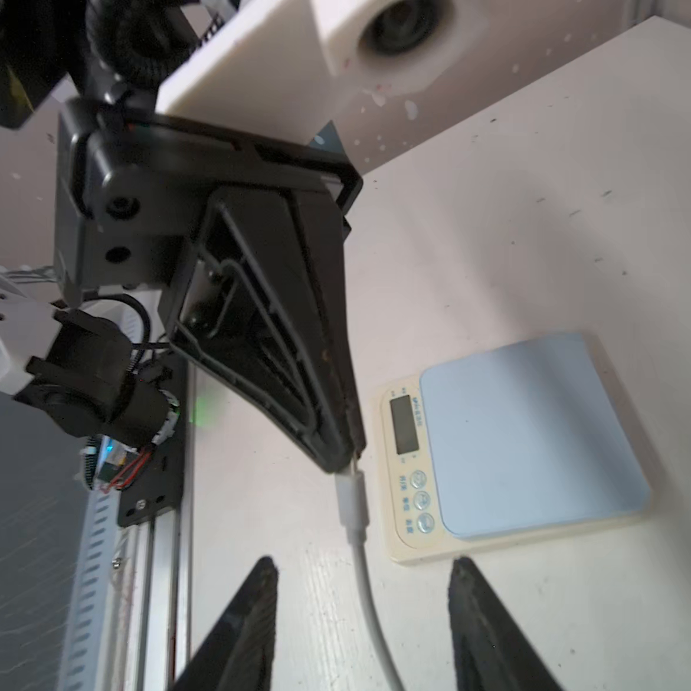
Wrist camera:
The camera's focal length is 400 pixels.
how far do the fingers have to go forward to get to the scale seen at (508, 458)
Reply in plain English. 15.0 cm forward.
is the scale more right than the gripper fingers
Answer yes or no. Yes
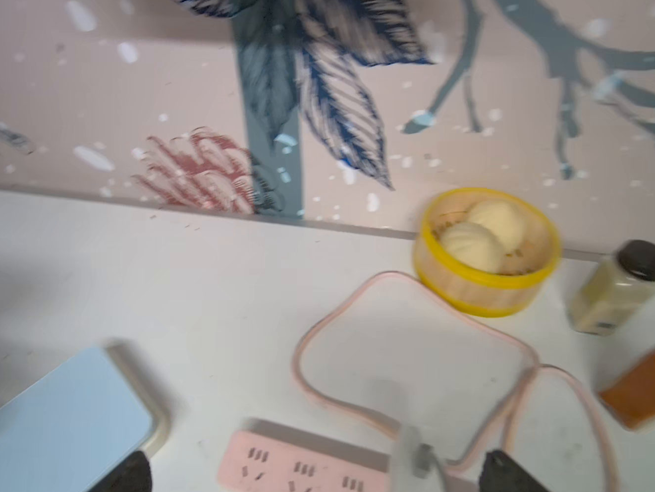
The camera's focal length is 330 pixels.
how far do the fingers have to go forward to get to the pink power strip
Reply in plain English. 11.9 cm forward.
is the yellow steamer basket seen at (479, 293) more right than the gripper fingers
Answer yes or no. Yes
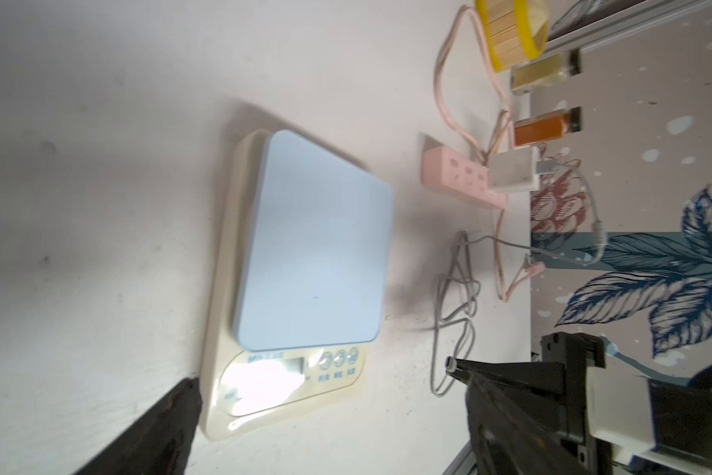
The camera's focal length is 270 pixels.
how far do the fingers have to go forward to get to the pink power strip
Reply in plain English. 26.5 cm forward.
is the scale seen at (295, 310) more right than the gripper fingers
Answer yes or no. No
